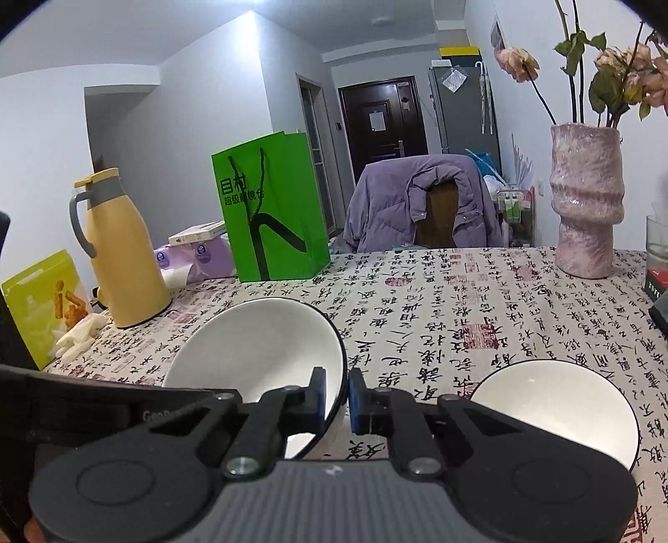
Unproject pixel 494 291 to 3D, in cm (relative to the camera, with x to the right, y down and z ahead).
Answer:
(23.2, -1.5, 40.9)

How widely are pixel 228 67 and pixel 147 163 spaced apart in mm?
1586

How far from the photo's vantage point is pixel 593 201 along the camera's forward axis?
0.323 metres

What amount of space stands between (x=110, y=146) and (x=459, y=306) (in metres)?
4.760

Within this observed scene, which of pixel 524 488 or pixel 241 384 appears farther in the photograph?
pixel 241 384

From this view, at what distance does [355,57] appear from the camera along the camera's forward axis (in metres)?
3.684

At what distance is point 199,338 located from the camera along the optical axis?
18.0 cm

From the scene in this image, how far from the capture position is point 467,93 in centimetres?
223.0

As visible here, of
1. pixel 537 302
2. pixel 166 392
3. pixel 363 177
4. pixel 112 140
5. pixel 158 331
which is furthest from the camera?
pixel 112 140

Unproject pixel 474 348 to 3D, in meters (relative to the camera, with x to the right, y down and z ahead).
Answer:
(0.149, 0.050, 0.307)

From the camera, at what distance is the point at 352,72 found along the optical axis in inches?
151.52

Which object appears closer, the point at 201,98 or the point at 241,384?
the point at 241,384

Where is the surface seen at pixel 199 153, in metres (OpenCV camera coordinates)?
(-1.437, -1.584, 2.818)

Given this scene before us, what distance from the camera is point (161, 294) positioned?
57.8 cm

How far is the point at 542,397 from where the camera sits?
0.177 meters

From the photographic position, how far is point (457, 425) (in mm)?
71

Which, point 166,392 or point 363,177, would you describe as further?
point 363,177

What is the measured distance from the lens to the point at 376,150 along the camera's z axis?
440.5cm

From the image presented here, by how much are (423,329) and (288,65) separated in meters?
3.649

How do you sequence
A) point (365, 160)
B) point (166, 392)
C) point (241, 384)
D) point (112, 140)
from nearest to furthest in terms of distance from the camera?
point (166, 392) < point (241, 384) < point (112, 140) < point (365, 160)

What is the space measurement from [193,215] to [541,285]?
3.511 metres

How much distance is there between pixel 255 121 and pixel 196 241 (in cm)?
248.5

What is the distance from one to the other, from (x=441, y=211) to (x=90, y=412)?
3.849 ft
